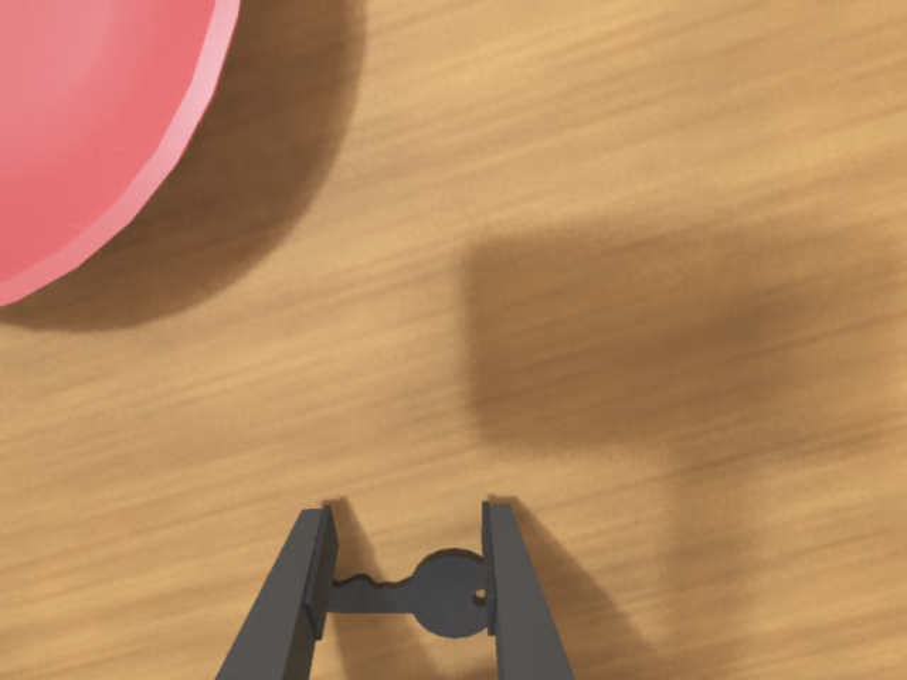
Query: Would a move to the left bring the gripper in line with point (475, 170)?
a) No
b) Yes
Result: a
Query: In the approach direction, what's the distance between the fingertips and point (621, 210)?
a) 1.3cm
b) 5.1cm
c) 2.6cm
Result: c
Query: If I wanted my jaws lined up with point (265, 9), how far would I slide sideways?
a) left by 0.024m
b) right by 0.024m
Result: a
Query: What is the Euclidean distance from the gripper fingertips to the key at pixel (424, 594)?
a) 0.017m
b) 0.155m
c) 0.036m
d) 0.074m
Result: a
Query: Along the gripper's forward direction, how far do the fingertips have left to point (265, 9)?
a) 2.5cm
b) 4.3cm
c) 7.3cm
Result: b
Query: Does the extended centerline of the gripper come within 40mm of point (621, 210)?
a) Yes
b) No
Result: b
